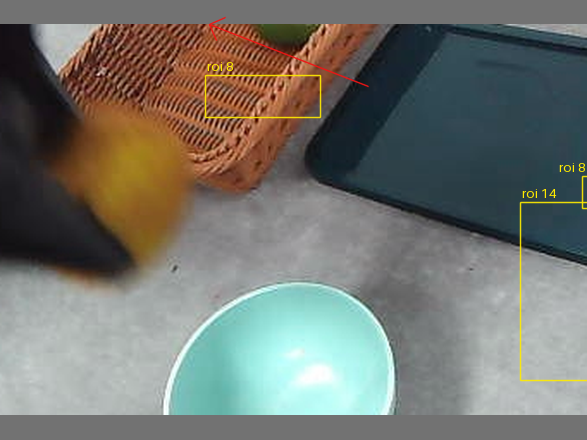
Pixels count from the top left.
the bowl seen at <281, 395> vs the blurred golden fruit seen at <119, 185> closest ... The blurred golden fruit.
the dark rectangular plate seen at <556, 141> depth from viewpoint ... 479 millimeters.
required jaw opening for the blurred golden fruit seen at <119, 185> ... 52 millimeters.
